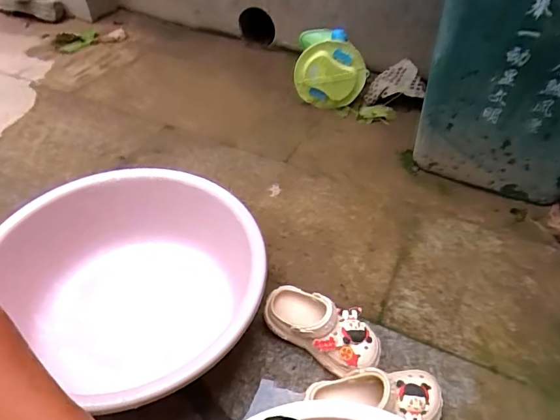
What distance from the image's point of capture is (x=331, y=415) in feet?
1.530

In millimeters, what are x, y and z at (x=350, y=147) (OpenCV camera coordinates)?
(164, -146, 1028)

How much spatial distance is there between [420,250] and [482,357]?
20.5 centimetres

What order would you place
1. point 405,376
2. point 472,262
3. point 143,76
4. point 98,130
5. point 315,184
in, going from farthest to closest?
point 143,76 > point 98,130 > point 315,184 > point 472,262 > point 405,376

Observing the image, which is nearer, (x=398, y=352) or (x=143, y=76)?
(x=398, y=352)

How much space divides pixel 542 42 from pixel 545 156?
207 mm

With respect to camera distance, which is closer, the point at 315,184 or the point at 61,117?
the point at 315,184

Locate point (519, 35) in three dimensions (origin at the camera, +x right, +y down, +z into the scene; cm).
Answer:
(36.6, -26.6, 67.1)

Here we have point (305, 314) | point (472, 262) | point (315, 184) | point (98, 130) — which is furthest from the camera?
point (98, 130)

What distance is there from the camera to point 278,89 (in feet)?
3.786

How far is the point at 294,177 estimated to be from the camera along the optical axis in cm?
92.3

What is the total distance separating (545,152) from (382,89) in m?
0.420

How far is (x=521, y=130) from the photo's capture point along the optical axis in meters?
0.762

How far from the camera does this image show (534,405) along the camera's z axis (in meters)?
0.590

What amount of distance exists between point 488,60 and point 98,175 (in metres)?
0.657

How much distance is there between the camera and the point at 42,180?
2.925 feet

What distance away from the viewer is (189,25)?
1.393 metres

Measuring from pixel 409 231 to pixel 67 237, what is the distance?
0.597 m

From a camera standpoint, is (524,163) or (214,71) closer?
(524,163)

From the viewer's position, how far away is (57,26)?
132.4 cm

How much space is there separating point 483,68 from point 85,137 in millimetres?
829

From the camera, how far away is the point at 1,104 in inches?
41.15

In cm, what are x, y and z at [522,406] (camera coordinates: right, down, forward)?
(32.5, 26.4, 59.0)
